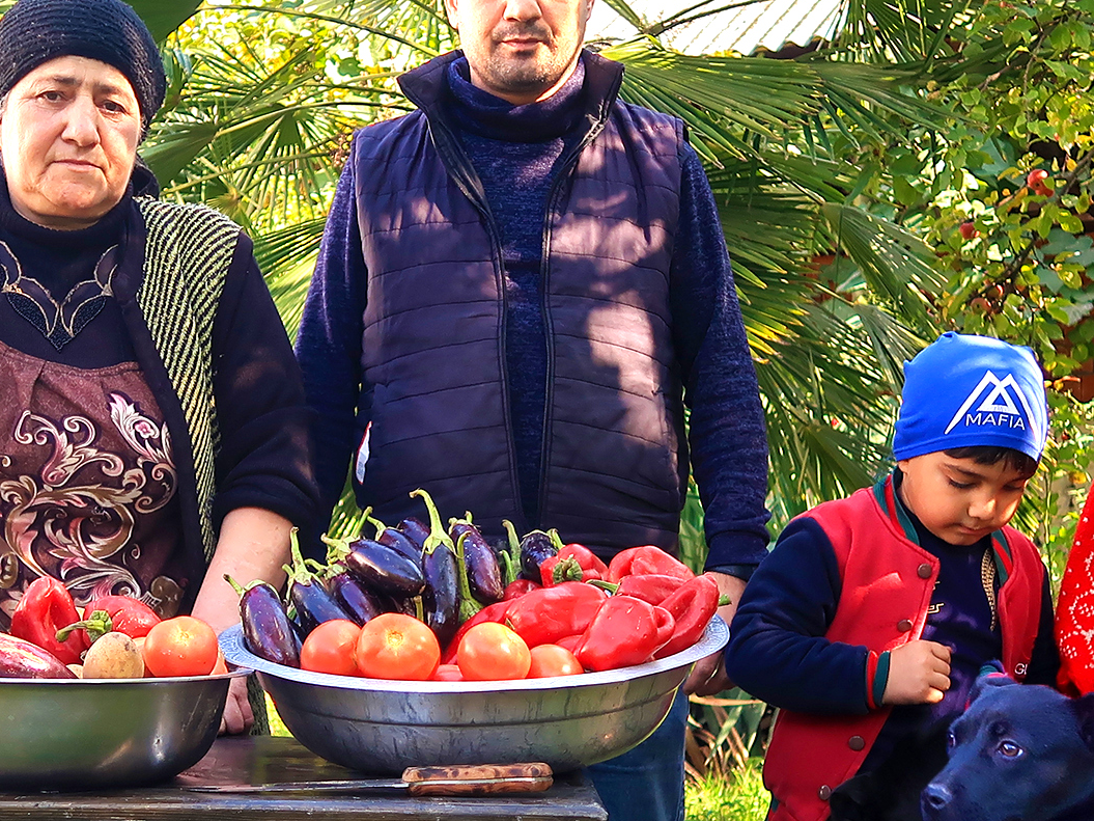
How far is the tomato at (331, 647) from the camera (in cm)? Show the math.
Edges: (301, 647), (356, 647)
True span ≈ 5.5 cm
Span in the image = 356 − 301 = 55 px
Focal length ≈ 1560 px
Depth = focal length × true span / span in the image = 1560 × 5.5 / 55 = 156.0 cm
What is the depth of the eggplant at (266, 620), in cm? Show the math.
Edges: (222, 574), (299, 665)
True span ≈ 12.3 cm
Span in the image = √((299 − 222)² + (665 − 574)²) = 119 px
Depth = focal length × true span / span in the image = 1560 × 12.3 / 119 = 161.2 cm
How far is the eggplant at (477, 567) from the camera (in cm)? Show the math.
Edges: (463, 518), (487, 606)
True span ≈ 9.9 cm
Span in the image = √((487 − 463)² + (606 − 518)²) = 91 px
Depth = focal length × true span / span in the image = 1560 × 9.9 / 91 = 169.7 cm
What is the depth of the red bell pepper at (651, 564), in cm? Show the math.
Edges: (607, 578), (695, 574)
True span ≈ 10.1 cm
Span in the image = √((695 − 607)² + (578 − 574)²) = 88 px
Depth = focal length × true span / span in the image = 1560 × 10.1 / 88 = 179.0 cm
